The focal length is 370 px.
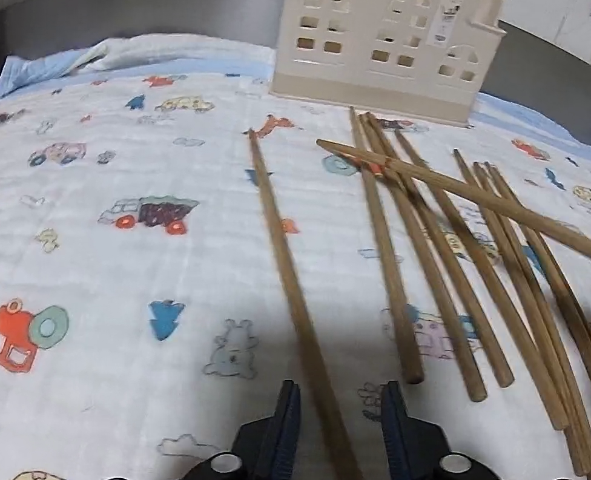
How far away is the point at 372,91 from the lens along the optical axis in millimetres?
301

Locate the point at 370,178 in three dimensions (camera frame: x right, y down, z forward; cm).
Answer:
(4.5, -3.8, 22.5)

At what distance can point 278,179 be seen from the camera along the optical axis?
218 mm

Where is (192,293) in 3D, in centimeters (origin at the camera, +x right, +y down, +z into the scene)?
(-4.4, 2.1, 15.3)

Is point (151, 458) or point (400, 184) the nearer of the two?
point (151, 458)

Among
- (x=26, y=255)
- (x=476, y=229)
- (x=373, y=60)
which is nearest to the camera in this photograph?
(x=26, y=255)

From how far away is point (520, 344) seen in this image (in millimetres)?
146

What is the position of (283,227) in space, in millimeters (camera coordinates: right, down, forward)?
(-6, -6, 184)

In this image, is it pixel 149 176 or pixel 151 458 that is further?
pixel 149 176

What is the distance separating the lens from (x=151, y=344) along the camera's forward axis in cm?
13.3

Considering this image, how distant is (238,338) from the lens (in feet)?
0.46

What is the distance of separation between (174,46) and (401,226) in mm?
320

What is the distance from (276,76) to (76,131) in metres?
0.17

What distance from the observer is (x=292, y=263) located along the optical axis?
170 mm

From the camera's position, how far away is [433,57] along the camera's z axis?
275 millimetres

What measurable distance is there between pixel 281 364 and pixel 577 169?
387 millimetres

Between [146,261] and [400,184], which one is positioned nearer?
[146,261]

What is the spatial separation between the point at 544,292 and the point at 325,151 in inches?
6.46

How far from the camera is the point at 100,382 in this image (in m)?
0.12

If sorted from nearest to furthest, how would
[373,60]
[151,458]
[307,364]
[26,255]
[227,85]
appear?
[151,458], [307,364], [26,255], [373,60], [227,85]

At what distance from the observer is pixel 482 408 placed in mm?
124

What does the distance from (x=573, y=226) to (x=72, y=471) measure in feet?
1.11

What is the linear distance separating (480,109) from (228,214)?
1.086 ft
